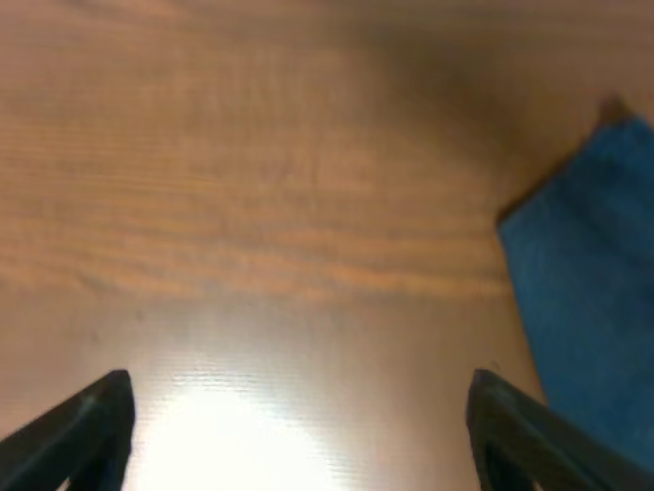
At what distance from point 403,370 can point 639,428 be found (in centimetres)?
17.2

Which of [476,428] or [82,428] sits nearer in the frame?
[82,428]

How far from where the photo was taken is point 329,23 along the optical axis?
34.7 centimetres

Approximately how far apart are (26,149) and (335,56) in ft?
0.844

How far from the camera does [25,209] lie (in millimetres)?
334

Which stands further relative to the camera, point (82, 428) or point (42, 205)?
point (42, 205)

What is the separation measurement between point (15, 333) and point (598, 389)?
17.45 inches

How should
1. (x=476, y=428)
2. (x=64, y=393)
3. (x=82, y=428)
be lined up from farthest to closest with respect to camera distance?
(x=64, y=393) > (x=476, y=428) > (x=82, y=428)

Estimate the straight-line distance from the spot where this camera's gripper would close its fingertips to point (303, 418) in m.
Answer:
0.259

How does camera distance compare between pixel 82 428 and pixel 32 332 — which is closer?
pixel 82 428

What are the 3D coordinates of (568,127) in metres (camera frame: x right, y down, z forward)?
(0.185, -0.091, 0.350)

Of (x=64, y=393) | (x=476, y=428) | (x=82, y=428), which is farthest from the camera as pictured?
(x=64, y=393)

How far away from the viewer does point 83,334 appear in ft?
1.088

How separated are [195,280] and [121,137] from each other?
0.420 feet

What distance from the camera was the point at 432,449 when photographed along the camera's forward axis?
0.337 metres

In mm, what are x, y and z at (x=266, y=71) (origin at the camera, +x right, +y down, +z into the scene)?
(-48, -137, 344)

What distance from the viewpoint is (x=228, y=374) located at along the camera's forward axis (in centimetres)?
33.4

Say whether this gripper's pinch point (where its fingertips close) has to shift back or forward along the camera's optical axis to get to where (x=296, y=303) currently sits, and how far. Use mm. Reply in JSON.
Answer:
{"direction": "forward", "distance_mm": 243}

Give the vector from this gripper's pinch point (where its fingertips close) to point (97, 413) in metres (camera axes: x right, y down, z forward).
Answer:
(-0.035, -0.004, -0.019)

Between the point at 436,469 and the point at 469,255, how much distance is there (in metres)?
0.163

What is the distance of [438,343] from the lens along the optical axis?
340 mm

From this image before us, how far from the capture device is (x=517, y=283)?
336 millimetres

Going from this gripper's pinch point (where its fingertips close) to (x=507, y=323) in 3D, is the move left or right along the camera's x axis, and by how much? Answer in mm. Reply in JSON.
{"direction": "right", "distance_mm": 142}

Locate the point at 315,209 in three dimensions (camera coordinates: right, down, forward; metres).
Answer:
(-0.010, -0.028, 0.341)

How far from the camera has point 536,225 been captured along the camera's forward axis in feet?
1.105

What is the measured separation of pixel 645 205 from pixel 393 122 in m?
0.193

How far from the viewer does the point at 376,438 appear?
1.102ft
